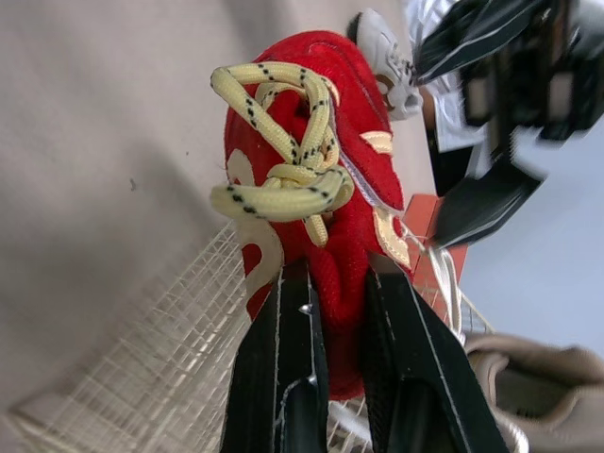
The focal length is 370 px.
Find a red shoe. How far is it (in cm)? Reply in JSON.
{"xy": [313, 193], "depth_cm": 6.8}
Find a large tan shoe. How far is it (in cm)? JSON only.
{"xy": [545, 389], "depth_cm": 26.3}
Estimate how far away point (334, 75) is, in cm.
12.3
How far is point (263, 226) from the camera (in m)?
0.102
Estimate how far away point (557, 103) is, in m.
0.165
